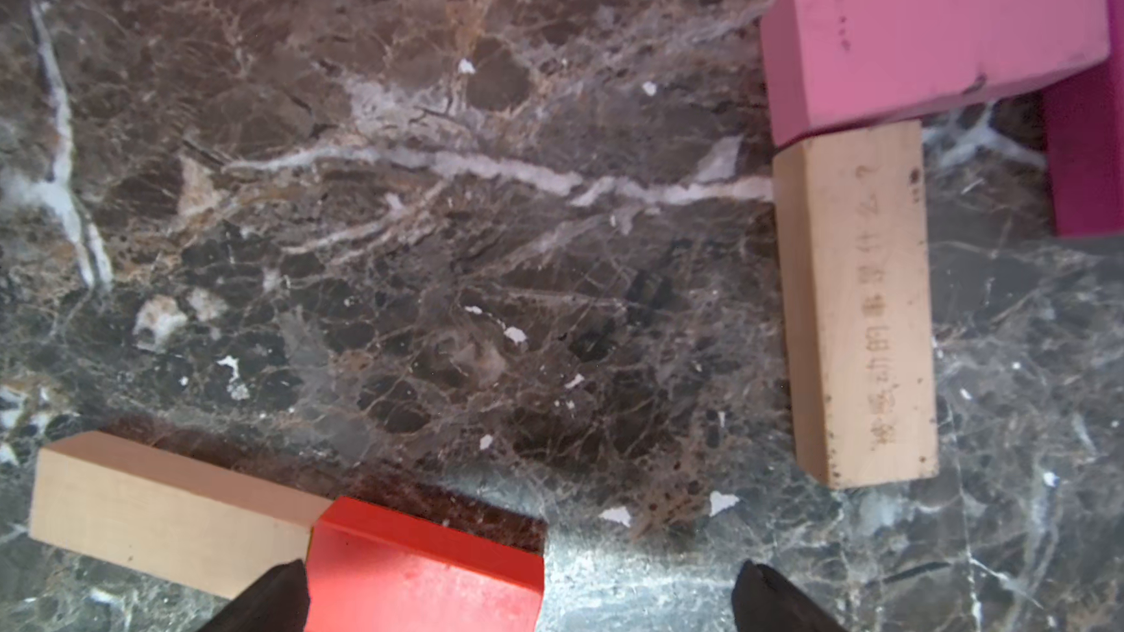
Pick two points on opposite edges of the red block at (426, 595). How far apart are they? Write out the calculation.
Physical size ~ 5.7 cm
Edge pixels: (308, 558), (534, 629)
Apparent size = sqrt((534 - 308)**2 + (629 - 558)**2) = 237 px
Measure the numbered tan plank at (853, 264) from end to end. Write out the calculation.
Physical size ~ 7.5 cm
Edge pixels: (846, 132), (866, 484)
Apparent size = sqrt((866 - 846)**2 + (484 - 132)**2) = 353 px
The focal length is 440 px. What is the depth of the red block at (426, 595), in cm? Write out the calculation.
Distance from the camera = focal length * physical size / apparent size = 440 * 5.7 / 237 = 10.6 cm
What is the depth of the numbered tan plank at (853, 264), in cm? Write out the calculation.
Distance from the camera = focal length * physical size / apparent size = 440 * 7.5 / 353 = 9.3 cm
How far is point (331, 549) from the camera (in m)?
0.107
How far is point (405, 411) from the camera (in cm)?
12.1
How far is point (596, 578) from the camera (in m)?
0.123
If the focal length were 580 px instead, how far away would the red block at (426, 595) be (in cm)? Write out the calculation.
Distance from the camera = focal length * physical size / apparent size = 580 * 5.7 / 237 = 13.9 cm
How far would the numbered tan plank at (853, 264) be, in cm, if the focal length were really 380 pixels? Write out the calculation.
Distance from the camera = focal length * physical size / apparent size = 380 * 7.5 / 353 = 8.1 cm
